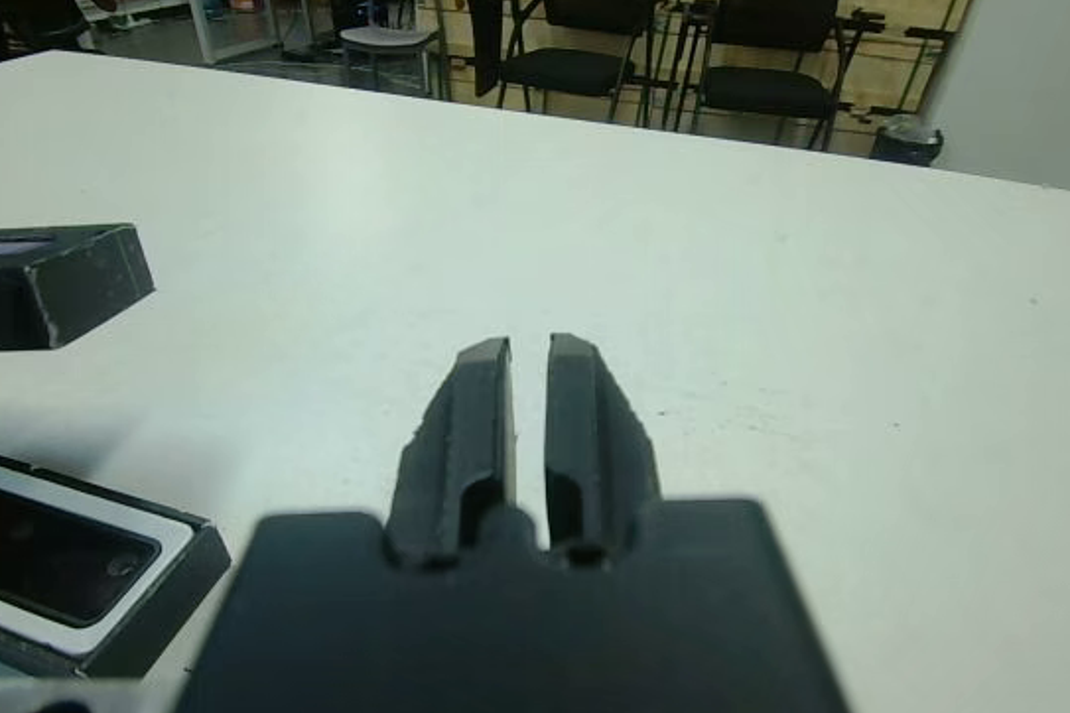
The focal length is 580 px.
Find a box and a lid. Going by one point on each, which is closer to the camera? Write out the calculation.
Box: at (172, 564), depth ≈ 16.4 cm
Lid: at (4, 284), depth ≈ 13.5 cm
Depths: 13.5 < 16.4
Closer: lid
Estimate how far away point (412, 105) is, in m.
0.605
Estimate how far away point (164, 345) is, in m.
0.277
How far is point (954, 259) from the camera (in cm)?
38.0
